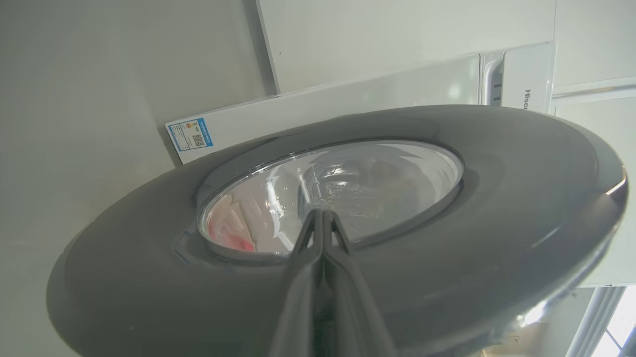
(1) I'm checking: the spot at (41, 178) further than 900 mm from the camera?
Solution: No.
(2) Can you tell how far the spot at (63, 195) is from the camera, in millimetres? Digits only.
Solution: 403
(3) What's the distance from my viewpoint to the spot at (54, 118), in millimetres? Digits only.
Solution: 408
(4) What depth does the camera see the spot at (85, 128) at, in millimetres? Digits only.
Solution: 456
